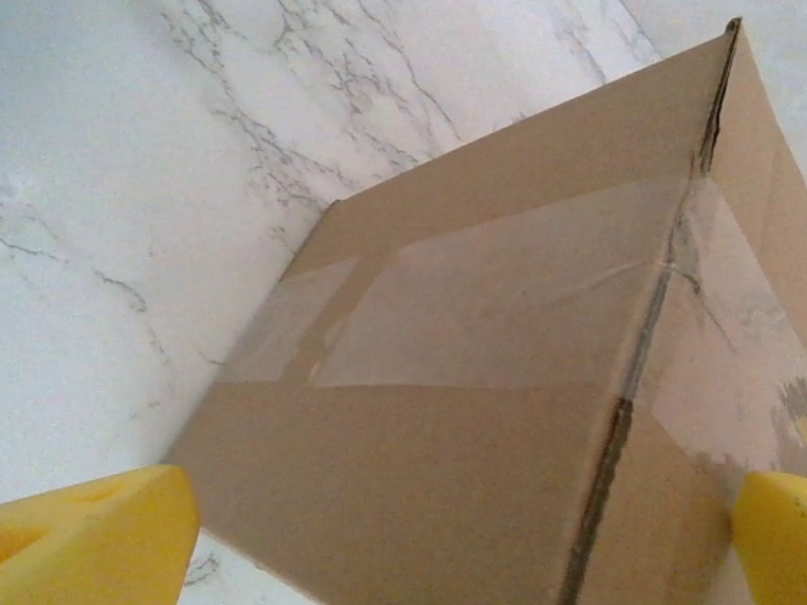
How do I get my jaws over to the box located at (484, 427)? Need all three directions. Report lengths in meters. Digits only. Use signs: + is right and down and forward.
Answer: [0.003, -0.012, 0.005]
